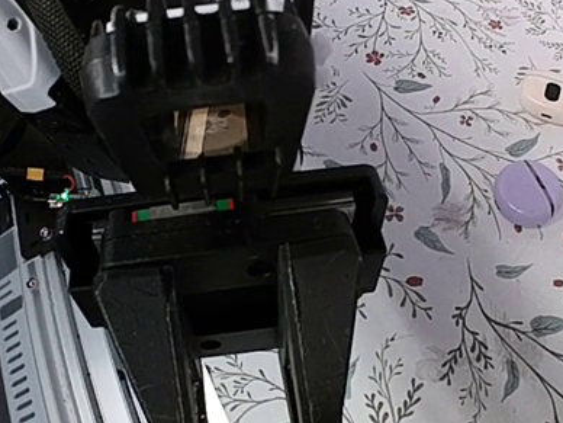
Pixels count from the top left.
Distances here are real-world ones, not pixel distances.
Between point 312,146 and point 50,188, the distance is 248 mm.
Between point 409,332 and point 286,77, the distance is 269 mm.
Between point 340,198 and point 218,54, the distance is 87 mm.
